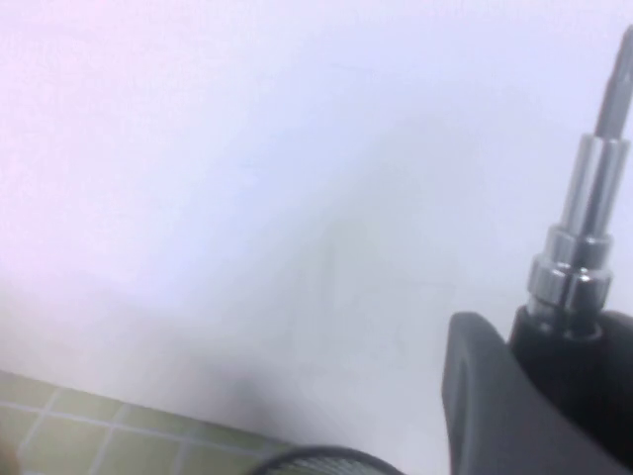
Query: Which is the more distant of the surface at (487, 392) and the surface at (148, 209)?
[a] the surface at (487, 392)
[b] the surface at (148, 209)
Result: b
Query: What's the distance between the surface at (344, 435) and the surface at (487, 392)?
[a] 3.0 centimeters
[b] 30.9 centimeters
[c] 6.6 centimeters
[d] 14.3 centimeters
Result: b
Query: Distance between the surface at (455, 71) and the surface at (325, 77) please
[a] 9.8 centimeters
[b] 5.4 centimeters
[c] 2.9 centimeters
Result: b
Query: From the viewpoint of this shot, is the surface at (344, 435) under 20 centimeters away?
[a] Yes
[b] No
Result: b
Query: Guess how far the surface at (126, 123) is from the lens.
[a] 14.3 centimeters
[b] 30.0 centimeters
Result: b
Query: What is the depth value of the surface at (325, 77)?
[a] 44.0 centimeters
[b] 75.7 centimeters
[c] 25.6 centimeters
[d] 130.3 centimeters
Result: c
Query: How far does the camera sit from the surface at (455, 71)?
[a] 50.4 centimeters
[b] 23.9 centimeters
Result: b
